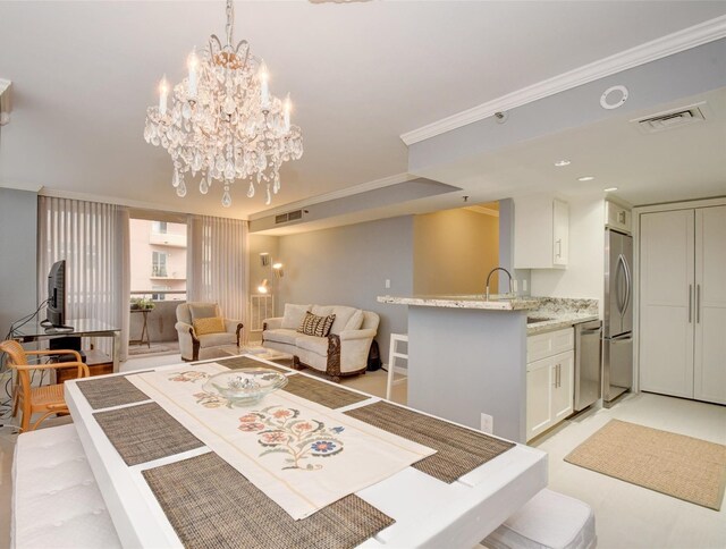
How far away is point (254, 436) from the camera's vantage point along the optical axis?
124 centimetres

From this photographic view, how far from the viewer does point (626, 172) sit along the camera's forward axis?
3.09 metres

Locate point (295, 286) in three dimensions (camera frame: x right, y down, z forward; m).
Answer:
(-1.28, 0.23, 7.31)

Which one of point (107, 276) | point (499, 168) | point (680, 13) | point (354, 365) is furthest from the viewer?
point (107, 276)

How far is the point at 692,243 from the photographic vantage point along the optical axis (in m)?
4.04

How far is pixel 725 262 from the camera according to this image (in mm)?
3848

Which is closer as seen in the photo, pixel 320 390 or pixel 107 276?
pixel 320 390

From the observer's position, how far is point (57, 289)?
392 centimetres

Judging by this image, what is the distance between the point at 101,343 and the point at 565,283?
21.0ft

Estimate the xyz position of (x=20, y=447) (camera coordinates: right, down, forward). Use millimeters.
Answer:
(-1520, 769, 1706)

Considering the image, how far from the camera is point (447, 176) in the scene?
3.29 m

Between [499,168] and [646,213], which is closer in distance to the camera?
[499,168]

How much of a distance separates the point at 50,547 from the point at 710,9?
124 inches

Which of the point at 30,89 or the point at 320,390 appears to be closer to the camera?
the point at 320,390

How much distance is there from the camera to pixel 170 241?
39.0 ft

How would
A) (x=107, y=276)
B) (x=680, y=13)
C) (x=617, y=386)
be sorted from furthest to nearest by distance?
(x=107, y=276), (x=617, y=386), (x=680, y=13)

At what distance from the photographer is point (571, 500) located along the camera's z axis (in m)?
1.29

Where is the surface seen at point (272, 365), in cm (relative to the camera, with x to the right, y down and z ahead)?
(-54, 55, 230)

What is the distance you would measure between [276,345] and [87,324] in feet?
7.74

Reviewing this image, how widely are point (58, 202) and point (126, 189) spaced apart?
1180mm

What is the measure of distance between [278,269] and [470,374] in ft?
18.1

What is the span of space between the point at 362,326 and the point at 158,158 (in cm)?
317

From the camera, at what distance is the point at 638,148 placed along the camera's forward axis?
2.55 metres
